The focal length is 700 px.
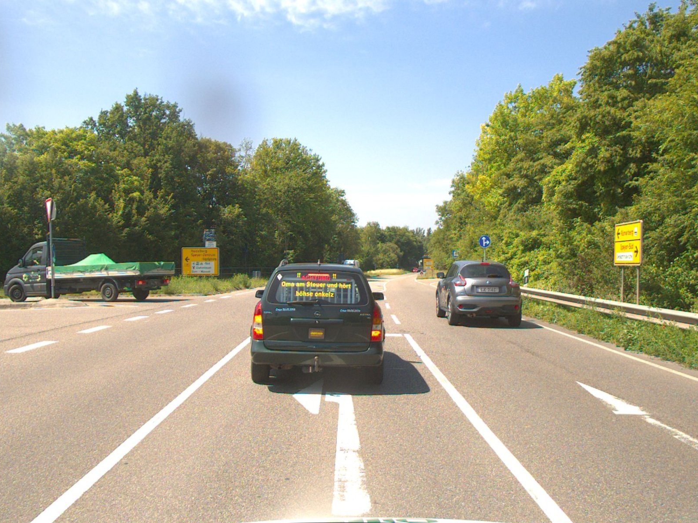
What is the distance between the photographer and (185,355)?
11.2m

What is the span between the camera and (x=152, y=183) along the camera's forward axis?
62.2m

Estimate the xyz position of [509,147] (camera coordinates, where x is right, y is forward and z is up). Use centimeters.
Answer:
(1076, 4723, 731)

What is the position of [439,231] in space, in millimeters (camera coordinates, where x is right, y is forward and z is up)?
(9442, 73972, 3014)

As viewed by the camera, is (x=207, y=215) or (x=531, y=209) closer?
(x=531, y=209)

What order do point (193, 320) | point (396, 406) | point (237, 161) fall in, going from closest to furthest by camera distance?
point (396, 406)
point (193, 320)
point (237, 161)

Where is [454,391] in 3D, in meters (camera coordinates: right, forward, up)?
(1.26, 8.40, -1.48)

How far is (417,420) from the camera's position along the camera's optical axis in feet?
22.4

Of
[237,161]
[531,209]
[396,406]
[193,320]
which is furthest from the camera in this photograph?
[237,161]

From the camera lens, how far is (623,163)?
26.3 meters

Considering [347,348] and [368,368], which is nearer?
[347,348]

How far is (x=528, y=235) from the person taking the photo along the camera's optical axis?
33.9m

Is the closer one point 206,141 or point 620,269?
point 620,269

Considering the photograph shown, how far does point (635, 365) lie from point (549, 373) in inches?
79.1

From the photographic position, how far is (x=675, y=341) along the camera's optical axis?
11491mm

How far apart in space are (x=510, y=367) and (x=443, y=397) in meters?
2.75

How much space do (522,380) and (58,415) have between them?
570 cm

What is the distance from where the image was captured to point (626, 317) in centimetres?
1412

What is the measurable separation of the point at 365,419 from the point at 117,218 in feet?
150

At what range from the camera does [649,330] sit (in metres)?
12.4

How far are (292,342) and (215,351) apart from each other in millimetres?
4087

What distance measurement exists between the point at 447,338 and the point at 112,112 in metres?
52.9

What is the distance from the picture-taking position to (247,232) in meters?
67.2
